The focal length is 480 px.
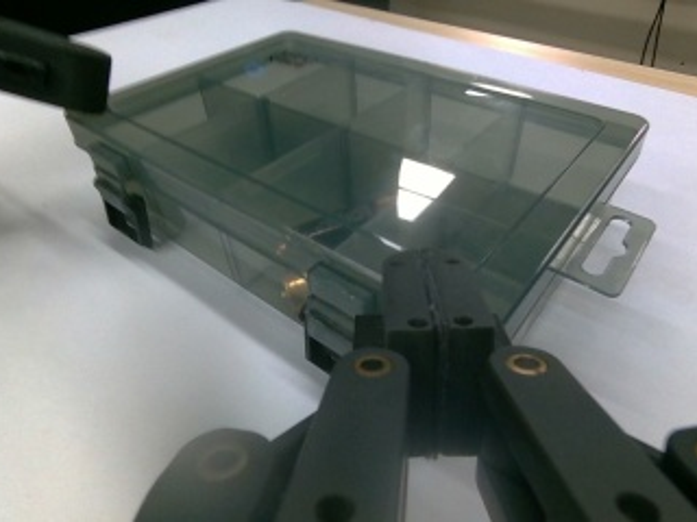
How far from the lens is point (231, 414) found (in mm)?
143

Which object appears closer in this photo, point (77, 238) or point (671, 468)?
point (671, 468)

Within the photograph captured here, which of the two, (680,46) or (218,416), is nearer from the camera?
(218,416)

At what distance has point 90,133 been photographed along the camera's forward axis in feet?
0.630

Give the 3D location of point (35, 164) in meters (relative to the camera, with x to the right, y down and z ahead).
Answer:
(-0.168, -0.052, 0.266)

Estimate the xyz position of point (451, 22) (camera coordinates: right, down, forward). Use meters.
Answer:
(0.330, -0.757, 1.476)

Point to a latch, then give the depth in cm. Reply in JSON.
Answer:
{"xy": [327, 316], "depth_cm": 11.3}

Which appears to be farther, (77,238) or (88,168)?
(88,168)

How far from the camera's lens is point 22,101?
0.335m

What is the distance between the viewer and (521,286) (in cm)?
9.8

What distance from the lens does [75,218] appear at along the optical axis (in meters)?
0.224

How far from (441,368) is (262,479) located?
3.4 centimetres

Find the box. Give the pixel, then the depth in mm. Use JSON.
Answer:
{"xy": [356, 153], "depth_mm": 184}

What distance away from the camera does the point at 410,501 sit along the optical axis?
120 millimetres

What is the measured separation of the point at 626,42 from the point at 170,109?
4.577 ft

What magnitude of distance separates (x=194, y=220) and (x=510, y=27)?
1.486 meters

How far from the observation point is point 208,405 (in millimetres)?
146

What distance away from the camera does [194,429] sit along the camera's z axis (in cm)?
14.0

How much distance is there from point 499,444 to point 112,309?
155 mm
